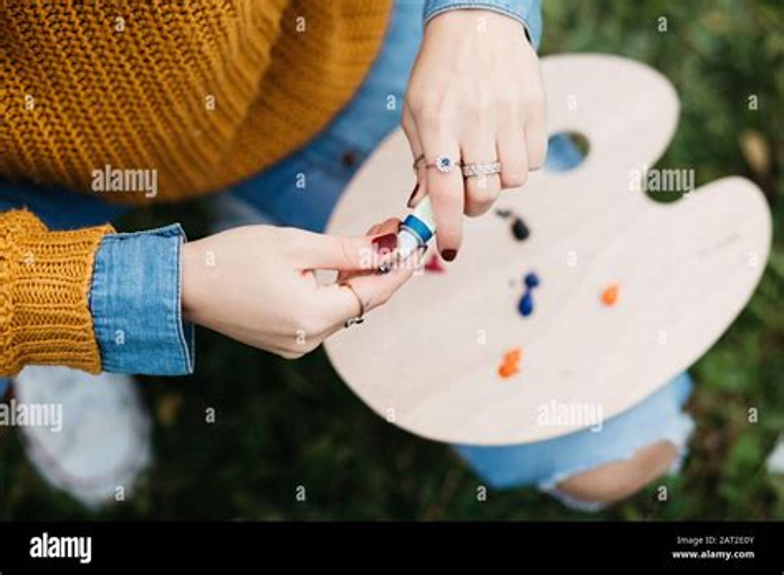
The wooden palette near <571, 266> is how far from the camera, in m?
1.008
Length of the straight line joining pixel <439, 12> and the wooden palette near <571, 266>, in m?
0.250
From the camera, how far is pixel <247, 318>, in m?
0.811
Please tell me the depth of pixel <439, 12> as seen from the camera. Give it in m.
0.847
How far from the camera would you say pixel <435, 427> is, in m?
0.973
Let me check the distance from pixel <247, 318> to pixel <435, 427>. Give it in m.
0.218
